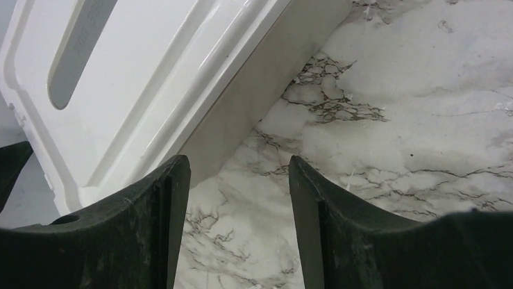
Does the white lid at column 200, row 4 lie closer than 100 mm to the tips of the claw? yes
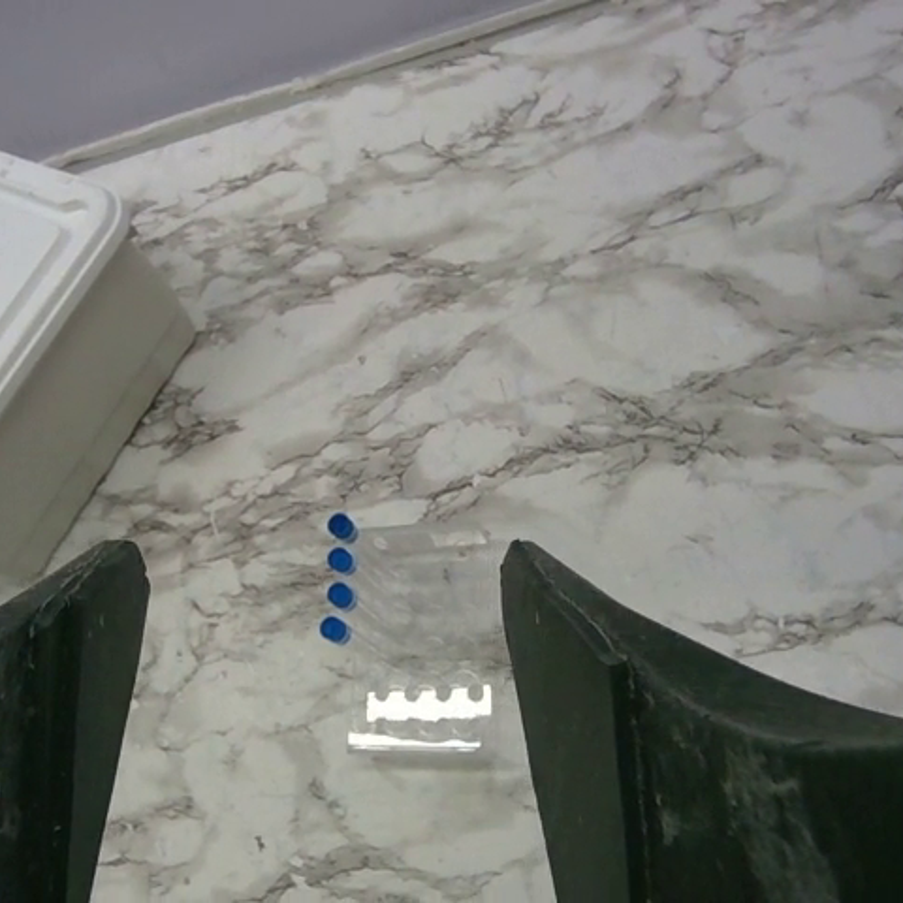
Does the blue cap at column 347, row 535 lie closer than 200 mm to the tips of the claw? no
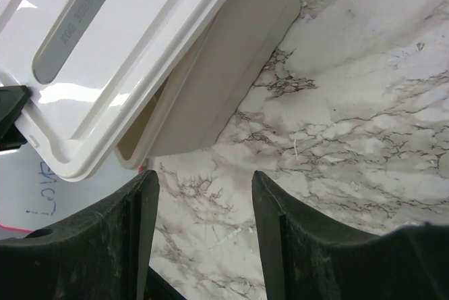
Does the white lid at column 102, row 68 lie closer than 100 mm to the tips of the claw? no
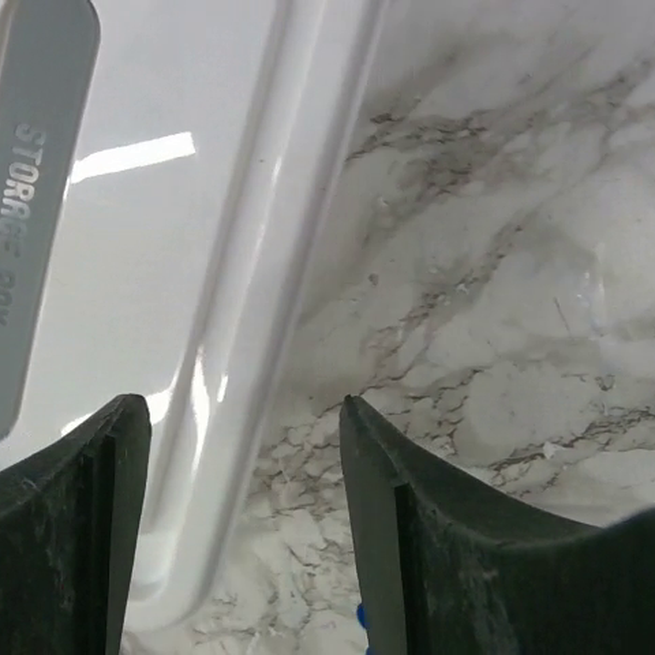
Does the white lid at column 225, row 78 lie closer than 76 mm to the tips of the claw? no
